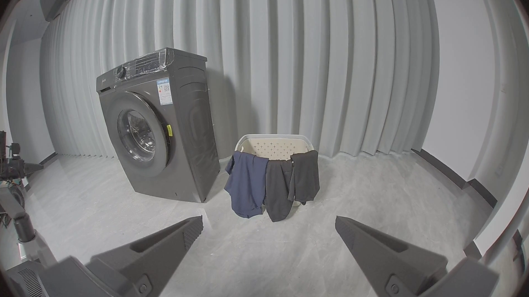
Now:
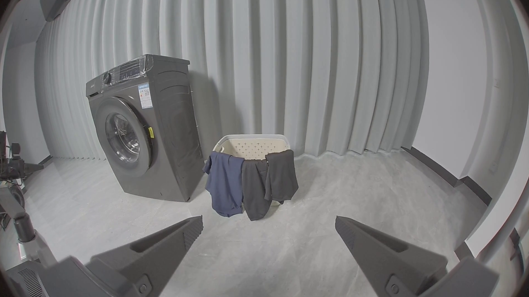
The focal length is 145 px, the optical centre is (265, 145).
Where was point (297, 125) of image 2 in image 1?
[313, 125]
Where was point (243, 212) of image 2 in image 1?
[264, 213]
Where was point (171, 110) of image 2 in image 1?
[190, 108]
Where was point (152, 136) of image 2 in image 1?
[170, 134]
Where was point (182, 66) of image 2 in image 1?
[200, 63]
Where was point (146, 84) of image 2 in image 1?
[166, 79]
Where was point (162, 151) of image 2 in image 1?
[181, 150]
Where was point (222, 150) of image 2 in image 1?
[243, 150]
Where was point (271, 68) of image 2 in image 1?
[289, 68]
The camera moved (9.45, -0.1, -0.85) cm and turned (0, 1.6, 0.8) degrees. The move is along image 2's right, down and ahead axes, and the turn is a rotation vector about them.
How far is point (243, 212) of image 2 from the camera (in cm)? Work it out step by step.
Match in image 1: (264, 213)
Lens distortion: small
Without the rotation = (264, 213) rotated by (0, -1.6, -0.8) degrees = (261, 213)
Parallax in x = 261 - 243 = 18 px
Pixels from centre = 261 - 265 = -4 px
Depth = (focal length * move right - pixels from centre * move ahead) / parallax = (145 * 9.45 - (-4) * (-0.85)) / 18 = (1370.25 - 3.4) / 18 = 1366.85 / 18 = 75.9 cm
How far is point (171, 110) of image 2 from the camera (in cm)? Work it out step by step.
Match in image 1: (190, 108)
Lens distortion: too large to triangulate
Estimated depth: about 66.8 cm
